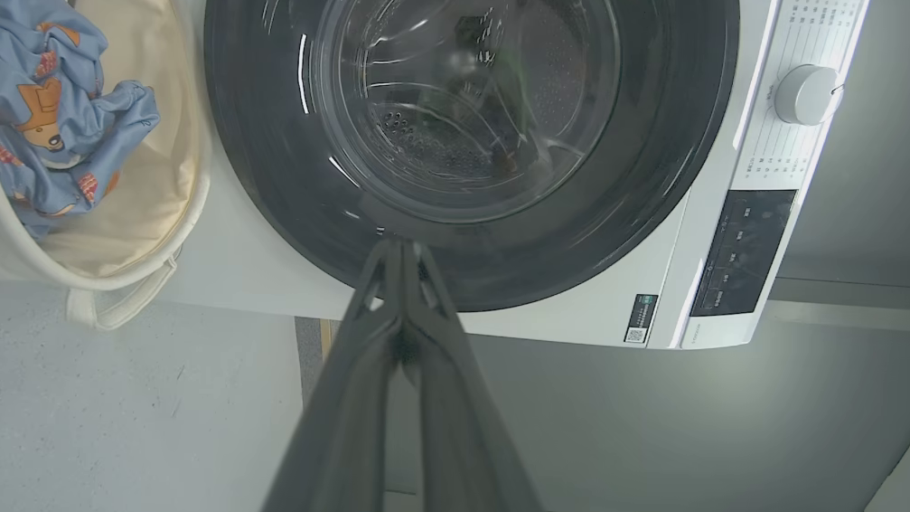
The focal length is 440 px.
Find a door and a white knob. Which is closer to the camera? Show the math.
Door: pixel (470, 88), depth ≈ 48.7 cm
White knob: pixel (807, 94), depth ≈ 41.2 cm
Compare the depths: 41.2 < 48.7
Closer: white knob
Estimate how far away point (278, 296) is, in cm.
57.1
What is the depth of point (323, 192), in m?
0.499
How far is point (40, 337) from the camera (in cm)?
53.7
